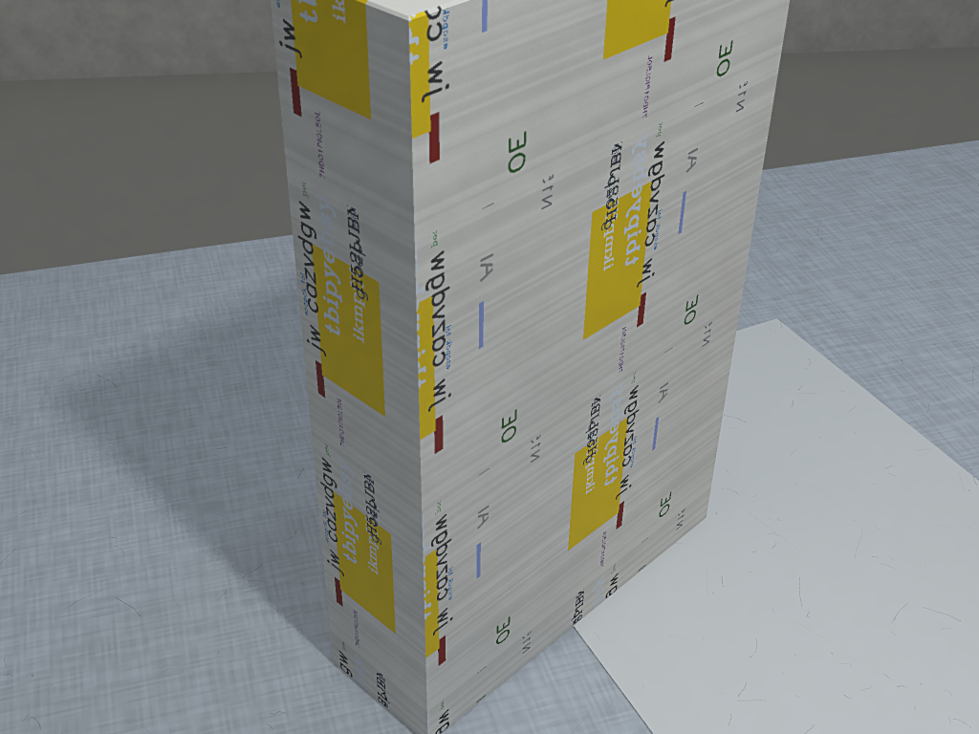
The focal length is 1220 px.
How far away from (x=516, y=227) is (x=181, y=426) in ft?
1.068

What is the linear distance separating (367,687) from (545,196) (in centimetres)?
23.2

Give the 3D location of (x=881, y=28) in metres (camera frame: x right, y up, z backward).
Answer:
(1.081, 0.933, -3.349)

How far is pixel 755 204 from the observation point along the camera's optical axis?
0.490 meters

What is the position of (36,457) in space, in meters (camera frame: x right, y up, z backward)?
(-0.233, -0.046, -0.625)

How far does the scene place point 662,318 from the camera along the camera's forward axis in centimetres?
47.4

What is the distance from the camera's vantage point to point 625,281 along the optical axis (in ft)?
1.451

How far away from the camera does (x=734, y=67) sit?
1.423 ft

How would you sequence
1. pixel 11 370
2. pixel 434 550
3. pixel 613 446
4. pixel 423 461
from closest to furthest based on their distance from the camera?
pixel 423 461
pixel 434 550
pixel 613 446
pixel 11 370

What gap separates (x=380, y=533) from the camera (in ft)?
1.437

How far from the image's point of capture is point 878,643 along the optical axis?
0.530 metres

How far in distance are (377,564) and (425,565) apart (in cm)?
3.1

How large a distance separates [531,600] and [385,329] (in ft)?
0.546

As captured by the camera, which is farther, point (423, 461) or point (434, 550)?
point (434, 550)

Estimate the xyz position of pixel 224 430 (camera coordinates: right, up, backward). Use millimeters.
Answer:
(-141, -34, -644)

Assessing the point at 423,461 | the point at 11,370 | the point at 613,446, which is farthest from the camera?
the point at 11,370

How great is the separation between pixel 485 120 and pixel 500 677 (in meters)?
0.254

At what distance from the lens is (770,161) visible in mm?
2825

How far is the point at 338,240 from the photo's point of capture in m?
0.376

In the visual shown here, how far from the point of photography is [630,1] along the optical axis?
373 millimetres

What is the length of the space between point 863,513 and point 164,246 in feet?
6.847

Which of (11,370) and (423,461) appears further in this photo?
(11,370)
